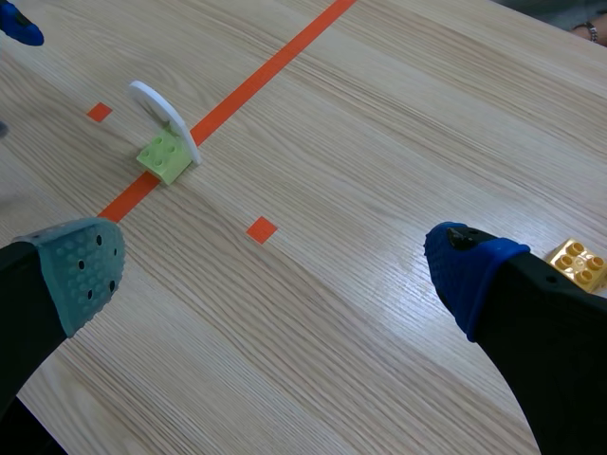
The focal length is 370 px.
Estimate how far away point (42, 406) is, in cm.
27.3
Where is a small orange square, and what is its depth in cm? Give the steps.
Location: (262, 229)
Edges: (253, 239), (269, 221)
Size in the image = sqrt((269 - 253)**2 + (239 - 221)**2) = 24 px
True size ~ 2.1 cm
Depth = focal length * true size / size in the image = 370 * 2.1 / 24 = 32.4 cm
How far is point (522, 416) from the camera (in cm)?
26.6
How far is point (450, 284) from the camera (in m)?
0.10
